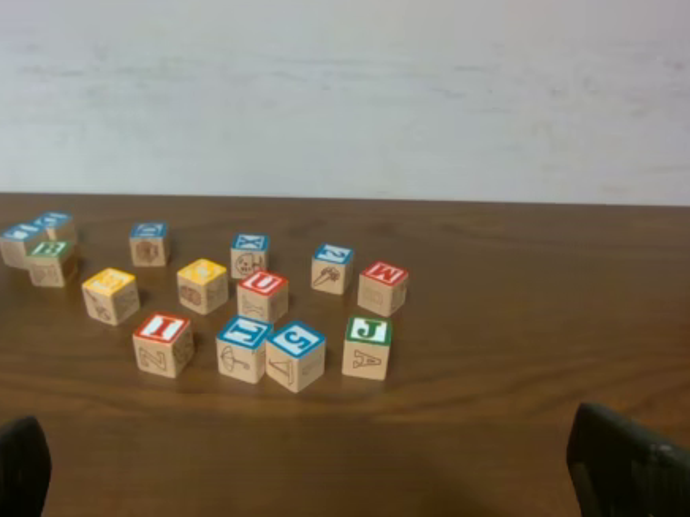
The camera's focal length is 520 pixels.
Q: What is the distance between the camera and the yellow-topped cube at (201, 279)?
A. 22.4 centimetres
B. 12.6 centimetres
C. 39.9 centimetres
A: C
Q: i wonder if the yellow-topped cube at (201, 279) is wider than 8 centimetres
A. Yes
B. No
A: B
